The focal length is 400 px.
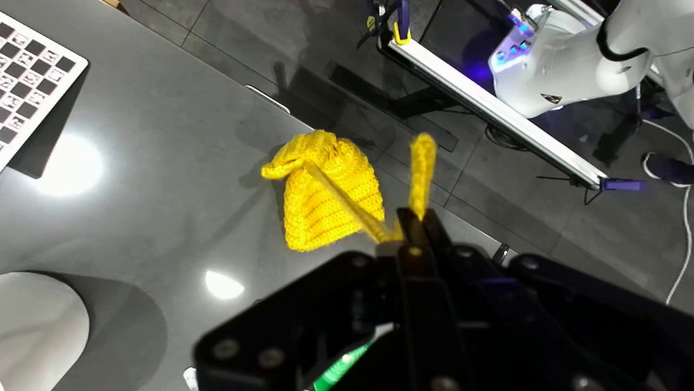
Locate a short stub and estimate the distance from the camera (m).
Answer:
(423, 168), 0.159 m

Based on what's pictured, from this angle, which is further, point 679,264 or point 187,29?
point 679,264

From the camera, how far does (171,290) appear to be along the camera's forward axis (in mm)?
617

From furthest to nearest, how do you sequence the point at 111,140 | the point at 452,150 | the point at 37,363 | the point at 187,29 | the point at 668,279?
1. the point at 668,279
2. the point at 452,150
3. the point at 187,29
4. the point at 111,140
5. the point at 37,363

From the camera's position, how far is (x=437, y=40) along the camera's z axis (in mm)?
765

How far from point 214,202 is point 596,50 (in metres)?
0.61

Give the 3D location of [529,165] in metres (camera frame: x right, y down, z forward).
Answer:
(0.857, -0.139, 1.871)

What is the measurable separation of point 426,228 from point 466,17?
0.75 m

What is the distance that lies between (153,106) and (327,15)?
1174 millimetres

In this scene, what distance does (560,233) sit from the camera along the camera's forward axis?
1929 millimetres

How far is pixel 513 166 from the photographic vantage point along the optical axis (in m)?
1.85

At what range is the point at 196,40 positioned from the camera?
1488mm

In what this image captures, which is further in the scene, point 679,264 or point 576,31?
point 679,264

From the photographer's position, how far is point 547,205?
190.5 cm

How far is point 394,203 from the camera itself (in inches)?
27.25

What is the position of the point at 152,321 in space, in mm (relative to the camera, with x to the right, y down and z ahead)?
(-301, 193, 613)

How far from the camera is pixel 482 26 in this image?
2.566 feet

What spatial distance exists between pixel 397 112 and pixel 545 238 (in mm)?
958
